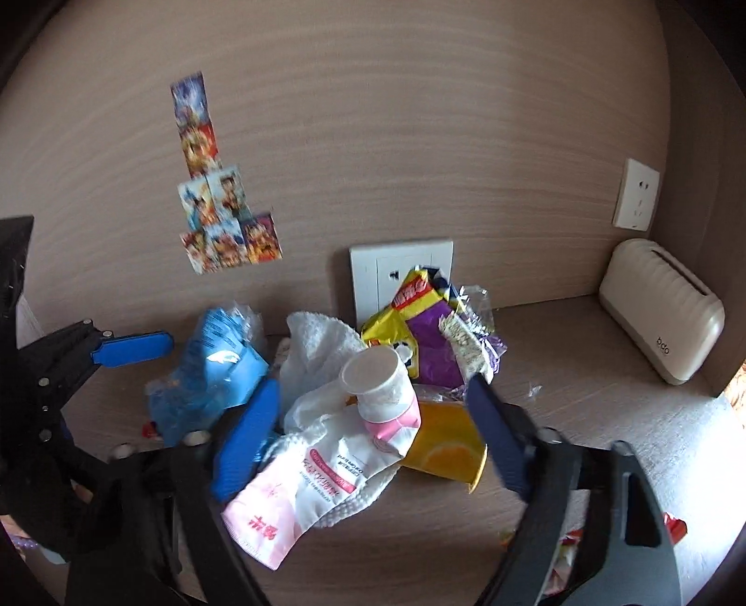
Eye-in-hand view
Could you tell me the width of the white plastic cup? 2.6cm
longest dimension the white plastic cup 3.7cm
